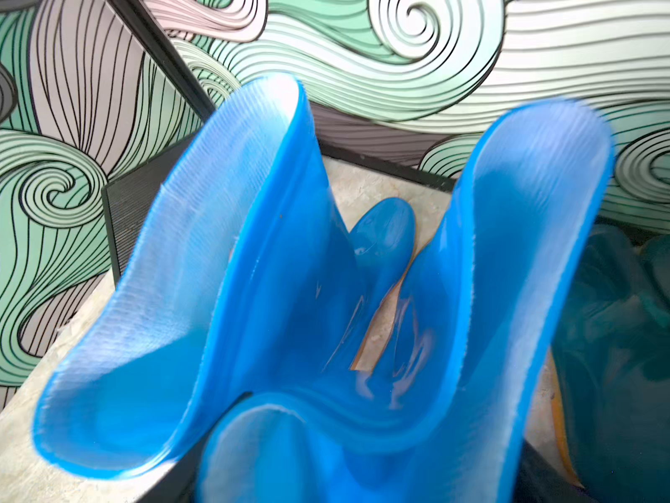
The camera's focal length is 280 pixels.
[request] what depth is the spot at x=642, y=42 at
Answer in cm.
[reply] 20.9 cm
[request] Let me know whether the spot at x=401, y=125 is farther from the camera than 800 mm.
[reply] no
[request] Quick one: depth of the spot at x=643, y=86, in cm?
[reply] 23.0 cm
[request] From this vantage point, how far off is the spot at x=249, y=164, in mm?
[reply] 140 mm
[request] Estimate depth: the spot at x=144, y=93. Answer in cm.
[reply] 50.7 cm
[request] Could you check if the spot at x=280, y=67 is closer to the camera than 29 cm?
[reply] no
